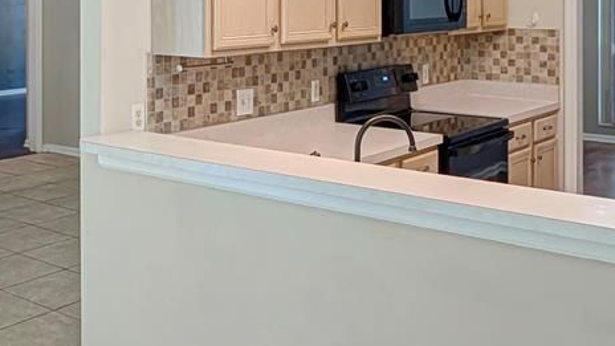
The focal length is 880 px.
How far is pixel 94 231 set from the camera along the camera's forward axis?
3047mm

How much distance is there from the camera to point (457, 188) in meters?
2.30

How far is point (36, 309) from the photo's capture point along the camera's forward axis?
13.5ft

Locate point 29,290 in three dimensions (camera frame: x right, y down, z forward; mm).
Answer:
(-1436, 609, 4391)

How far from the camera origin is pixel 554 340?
6.79ft

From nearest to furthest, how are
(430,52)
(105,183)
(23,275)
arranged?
(105,183) < (23,275) < (430,52)

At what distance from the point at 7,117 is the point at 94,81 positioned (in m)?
8.32

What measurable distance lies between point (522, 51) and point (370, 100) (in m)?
1.40

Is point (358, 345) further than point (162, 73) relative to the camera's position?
No

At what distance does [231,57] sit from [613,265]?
2.39m

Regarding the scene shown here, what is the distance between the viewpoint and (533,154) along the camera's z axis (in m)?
5.29

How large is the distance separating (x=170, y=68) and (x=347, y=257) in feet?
5.19

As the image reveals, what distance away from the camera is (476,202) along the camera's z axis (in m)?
2.15

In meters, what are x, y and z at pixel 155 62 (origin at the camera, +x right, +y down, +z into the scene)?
(-0.62, -0.45, 3.56)

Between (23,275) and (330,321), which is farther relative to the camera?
(23,275)

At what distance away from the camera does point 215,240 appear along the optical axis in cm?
270

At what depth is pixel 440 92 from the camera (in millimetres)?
5625

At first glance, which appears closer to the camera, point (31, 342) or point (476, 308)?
point (476, 308)

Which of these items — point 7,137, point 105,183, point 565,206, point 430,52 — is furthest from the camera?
point 7,137

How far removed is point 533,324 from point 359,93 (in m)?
2.82

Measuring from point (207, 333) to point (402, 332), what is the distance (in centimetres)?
72

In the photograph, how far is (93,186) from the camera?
9.96 feet

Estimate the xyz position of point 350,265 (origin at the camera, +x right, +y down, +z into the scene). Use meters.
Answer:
(0.11, 0.25, 2.39)
